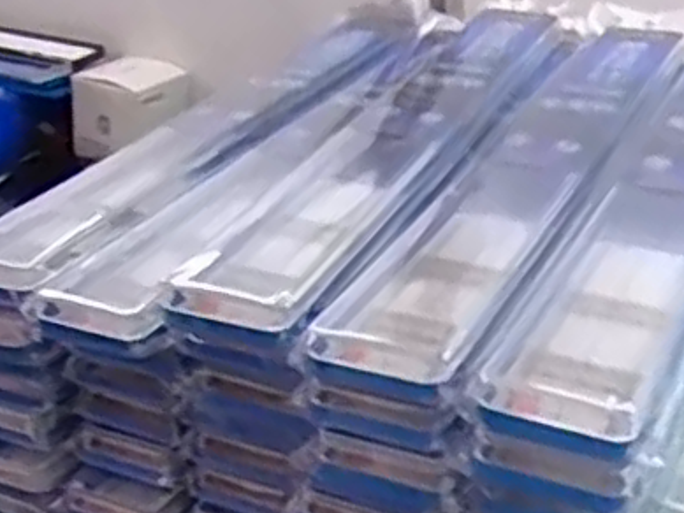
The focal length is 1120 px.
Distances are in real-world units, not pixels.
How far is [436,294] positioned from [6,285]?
197 millimetres

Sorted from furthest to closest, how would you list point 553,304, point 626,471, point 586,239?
1. point 586,239
2. point 553,304
3. point 626,471

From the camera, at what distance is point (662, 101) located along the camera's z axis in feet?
2.087

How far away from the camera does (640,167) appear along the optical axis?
537mm

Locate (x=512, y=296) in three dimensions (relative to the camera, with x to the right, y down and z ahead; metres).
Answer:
(0.067, 0.016, 0.441)

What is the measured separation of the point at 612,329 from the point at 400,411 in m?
0.096

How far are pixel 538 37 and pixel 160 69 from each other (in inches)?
26.93

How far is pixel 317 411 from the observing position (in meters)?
0.417

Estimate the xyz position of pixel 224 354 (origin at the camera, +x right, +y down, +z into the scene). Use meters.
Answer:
(-0.047, 0.039, 0.449)

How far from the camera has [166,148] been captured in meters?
0.656

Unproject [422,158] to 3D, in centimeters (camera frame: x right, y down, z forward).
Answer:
(4.0, -4.8, 55.1)

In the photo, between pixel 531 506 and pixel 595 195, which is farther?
pixel 595 195

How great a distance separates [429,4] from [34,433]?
0.479 meters

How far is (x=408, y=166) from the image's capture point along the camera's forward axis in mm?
539

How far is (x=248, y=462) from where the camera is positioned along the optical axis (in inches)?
19.43

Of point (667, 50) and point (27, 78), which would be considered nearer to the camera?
point (667, 50)

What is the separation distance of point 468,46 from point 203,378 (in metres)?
0.356

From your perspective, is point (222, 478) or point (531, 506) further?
point (222, 478)

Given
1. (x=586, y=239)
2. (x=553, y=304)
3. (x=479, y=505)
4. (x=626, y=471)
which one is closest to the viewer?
(x=626, y=471)

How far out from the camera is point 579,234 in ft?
1.626

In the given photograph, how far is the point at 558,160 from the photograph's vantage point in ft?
1.824

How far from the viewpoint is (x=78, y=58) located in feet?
4.603

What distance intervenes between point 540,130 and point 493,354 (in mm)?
223
